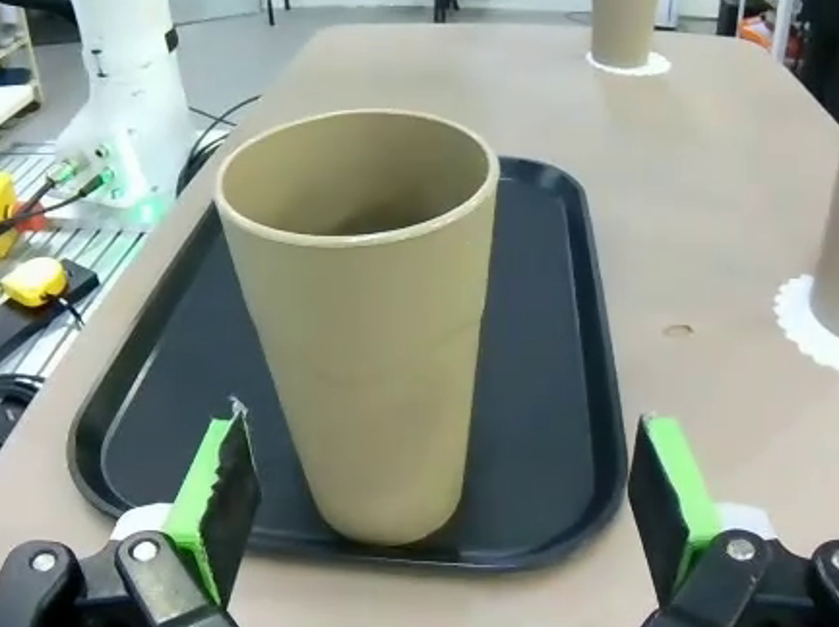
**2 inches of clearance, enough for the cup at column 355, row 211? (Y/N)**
N

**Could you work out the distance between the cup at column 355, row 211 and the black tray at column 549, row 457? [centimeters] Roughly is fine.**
14

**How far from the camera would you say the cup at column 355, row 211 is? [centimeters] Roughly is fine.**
26

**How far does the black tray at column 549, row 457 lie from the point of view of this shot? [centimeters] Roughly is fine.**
31

